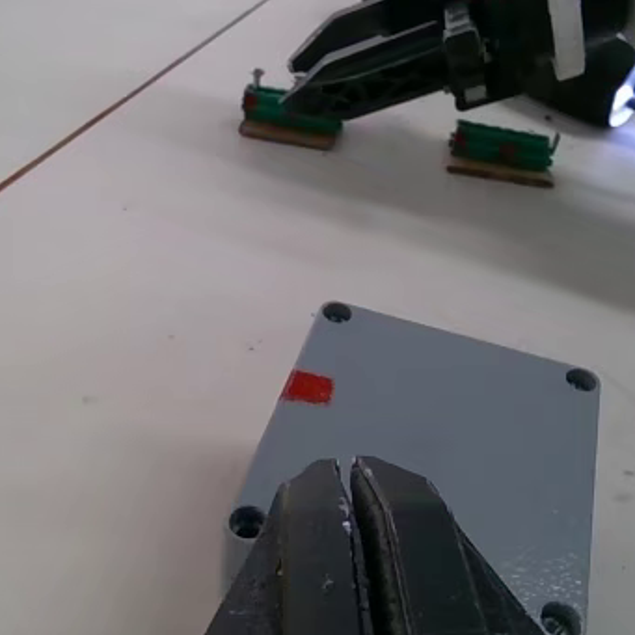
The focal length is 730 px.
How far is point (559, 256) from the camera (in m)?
0.300
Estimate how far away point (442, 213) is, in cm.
31.0
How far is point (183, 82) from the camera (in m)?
0.365
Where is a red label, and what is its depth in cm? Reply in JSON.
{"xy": [306, 388], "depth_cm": 17.1}
